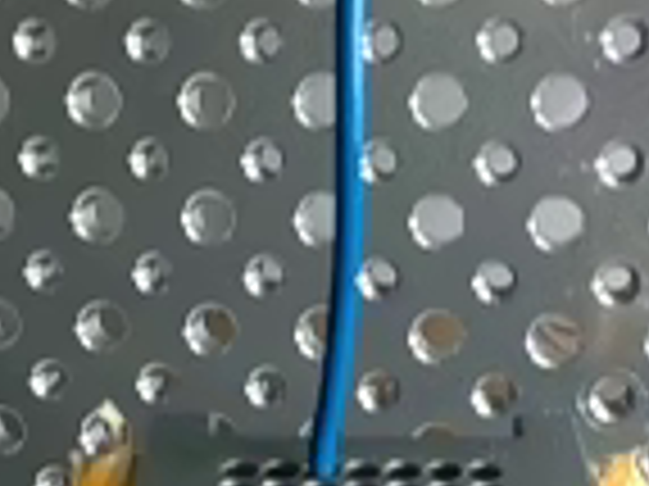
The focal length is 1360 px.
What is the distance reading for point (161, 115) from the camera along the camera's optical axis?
23.7 centimetres

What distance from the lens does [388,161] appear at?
0.768 feet

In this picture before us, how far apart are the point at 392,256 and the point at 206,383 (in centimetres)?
4.1

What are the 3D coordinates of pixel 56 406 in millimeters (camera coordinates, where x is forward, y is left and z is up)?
(248, 49, -30)

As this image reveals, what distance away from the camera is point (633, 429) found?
9.12 inches

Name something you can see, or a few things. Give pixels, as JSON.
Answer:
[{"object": "blue cable", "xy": [351, 70]}]

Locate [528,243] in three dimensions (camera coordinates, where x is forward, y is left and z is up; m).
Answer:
(0.230, -0.034, 0.000)

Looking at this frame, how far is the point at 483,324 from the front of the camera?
233mm

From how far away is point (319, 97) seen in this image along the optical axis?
23.2cm

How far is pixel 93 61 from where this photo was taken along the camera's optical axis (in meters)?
0.238

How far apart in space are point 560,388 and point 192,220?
2.76 inches

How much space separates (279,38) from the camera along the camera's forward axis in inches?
9.14

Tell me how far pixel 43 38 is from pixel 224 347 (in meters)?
0.062

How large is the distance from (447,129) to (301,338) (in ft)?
0.146

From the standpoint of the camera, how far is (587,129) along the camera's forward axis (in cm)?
22.6
